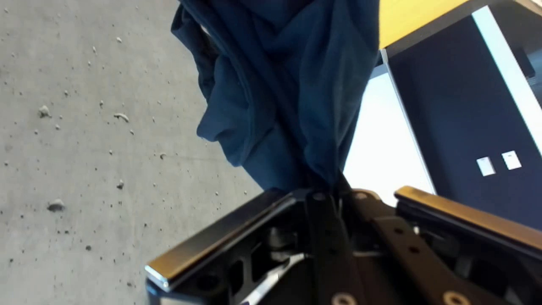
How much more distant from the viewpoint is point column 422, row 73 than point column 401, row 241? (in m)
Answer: Roughly 2.683 m
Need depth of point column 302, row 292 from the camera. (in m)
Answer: Roughly 0.083 m
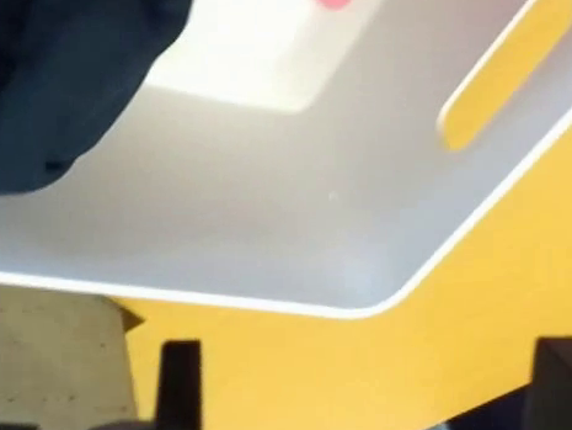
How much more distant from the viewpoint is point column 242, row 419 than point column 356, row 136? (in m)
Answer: Roughly 0.370 m
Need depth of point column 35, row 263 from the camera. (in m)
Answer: Roughly 0.413 m
